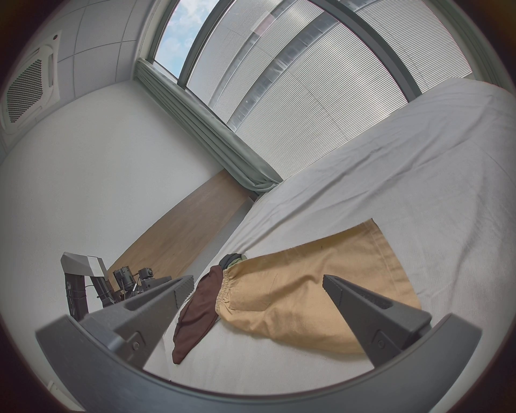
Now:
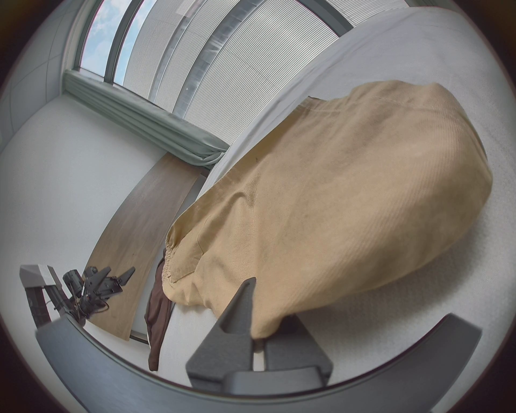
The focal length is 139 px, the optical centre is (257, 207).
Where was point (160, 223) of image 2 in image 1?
[204, 233]
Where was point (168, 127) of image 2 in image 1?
[231, 148]
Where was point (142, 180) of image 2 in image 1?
[197, 189]
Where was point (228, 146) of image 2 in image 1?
[281, 180]
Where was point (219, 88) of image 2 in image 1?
[285, 126]
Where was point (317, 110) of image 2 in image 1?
[375, 238]
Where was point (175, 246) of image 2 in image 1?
[234, 278]
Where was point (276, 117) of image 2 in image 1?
[341, 202]
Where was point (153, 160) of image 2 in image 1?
[209, 173]
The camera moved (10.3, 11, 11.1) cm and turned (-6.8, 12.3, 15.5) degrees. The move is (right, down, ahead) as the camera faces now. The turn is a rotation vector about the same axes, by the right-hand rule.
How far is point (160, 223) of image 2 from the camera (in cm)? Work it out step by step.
In image 1: (204, 233)
Lens distortion: too large to triangulate
Depth ≈ 84.6 cm
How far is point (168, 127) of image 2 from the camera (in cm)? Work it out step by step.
In image 1: (231, 148)
Lens distortion: too large to triangulate
Depth ≈ 96.0 cm
